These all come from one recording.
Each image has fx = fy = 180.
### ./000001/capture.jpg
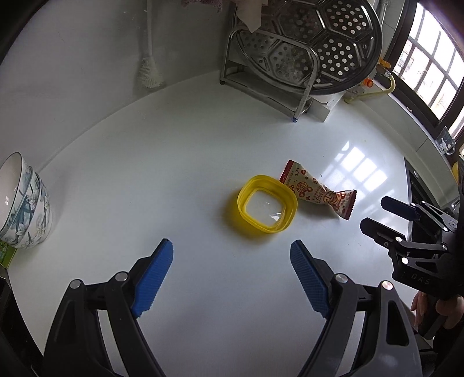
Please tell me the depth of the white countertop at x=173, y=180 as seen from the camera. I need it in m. 0.233 m, roughly.
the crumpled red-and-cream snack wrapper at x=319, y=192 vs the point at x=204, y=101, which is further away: The more distant is the point at x=204, y=101.
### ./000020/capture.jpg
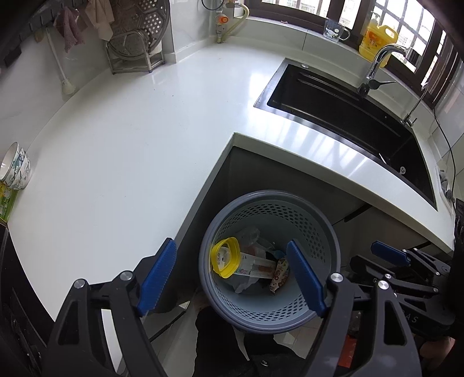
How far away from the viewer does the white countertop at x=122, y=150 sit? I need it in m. I'd estimate 0.285 m.
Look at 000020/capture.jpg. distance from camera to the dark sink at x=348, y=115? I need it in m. Roughly 0.570 m.
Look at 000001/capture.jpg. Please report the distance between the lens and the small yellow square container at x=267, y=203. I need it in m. Approximately 0.233 m.
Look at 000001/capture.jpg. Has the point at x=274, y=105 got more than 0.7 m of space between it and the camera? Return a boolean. False
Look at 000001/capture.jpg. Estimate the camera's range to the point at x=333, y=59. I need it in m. 0.214 m, roughly.
